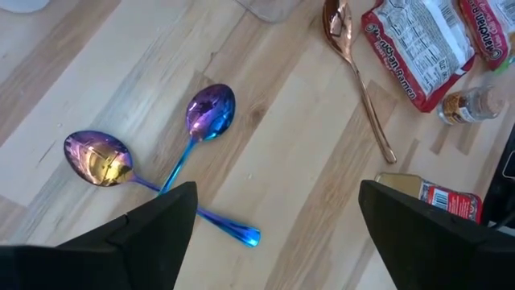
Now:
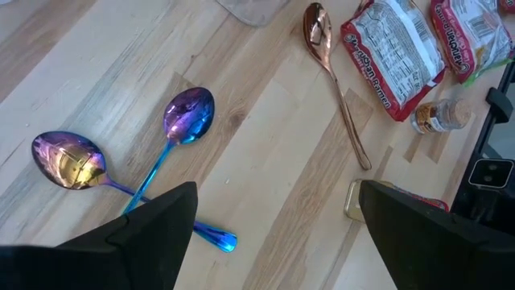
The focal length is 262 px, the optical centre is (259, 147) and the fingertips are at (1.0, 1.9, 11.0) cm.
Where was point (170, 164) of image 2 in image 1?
[193, 160]
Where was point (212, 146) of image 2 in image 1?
[234, 141]
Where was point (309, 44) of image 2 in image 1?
[329, 36]
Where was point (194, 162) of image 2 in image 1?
[216, 157]
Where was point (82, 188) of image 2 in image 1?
[110, 184]
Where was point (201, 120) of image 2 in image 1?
[222, 116]
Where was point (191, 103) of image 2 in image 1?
[212, 100]
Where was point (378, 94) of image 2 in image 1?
[402, 85]
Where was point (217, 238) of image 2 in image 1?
[241, 233]
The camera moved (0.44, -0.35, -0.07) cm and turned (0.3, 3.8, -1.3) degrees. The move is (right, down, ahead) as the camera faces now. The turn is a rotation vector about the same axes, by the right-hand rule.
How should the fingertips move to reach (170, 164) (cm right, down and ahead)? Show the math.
Same point in image 1: (193, 160)
Lens distortion: small
Without the rotation = (193, 160) rotated by (-0.3, -3.8, 1.3) degrees = (174, 160)
Parallax in x = 174 - 170 = 4 px, too small to triangulate
Depth by eye ≈ 25.2 cm
Right of the camera = (x - centre x) · depth / focal length = (170 - 259) · 25.2 / 262 = -8.6 cm
Down from the camera = (y - centre y) · depth / focal length = (164 - 147) · 25.2 / 262 = 1.6 cm
From the fingertips = (right, down, depth) - fingertips = (-8.6, 1.6, 25.2) - (1.0, 1.9, 11.0) = (-9.6, -0.3, 14.2) cm
Would the fingertips close on that exact spot? no
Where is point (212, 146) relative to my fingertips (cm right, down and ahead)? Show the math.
Same point in image 1: (234, 141)
Lens distortion: small
Without the rotation = (234, 141) rotated by (-0.3, -3.8, 1.3) degrees = (216, 142)
Parallax in x = 216 - 212 = 4 px, too small to triangulate
Depth by eye ≈ 26.6 cm
Right of the camera = (x - centre x) · depth / focal length = (212 - 259) · 26.6 / 262 = -4.8 cm
Down from the camera = (y - centre y) · depth / focal length = (146 - 147) · 26.6 / 262 = -0.1 cm
From the fingertips = (right, down, depth) - fingertips = (-4.8, -0.1, 26.6) - (1.0, 1.9, 11.0) = (-5.8, -2.0, 15.6) cm
Would the fingertips close on that exact spot? no
